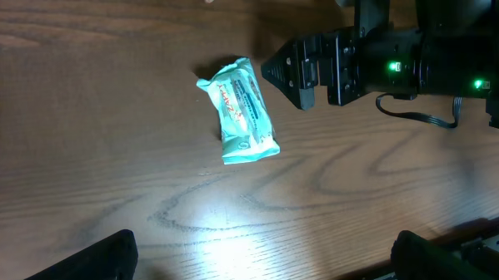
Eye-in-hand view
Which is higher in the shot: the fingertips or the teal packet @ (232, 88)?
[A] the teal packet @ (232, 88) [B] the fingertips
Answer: A
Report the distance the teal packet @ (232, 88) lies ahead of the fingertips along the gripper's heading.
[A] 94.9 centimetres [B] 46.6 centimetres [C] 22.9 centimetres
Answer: C
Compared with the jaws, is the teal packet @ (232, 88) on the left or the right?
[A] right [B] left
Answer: B
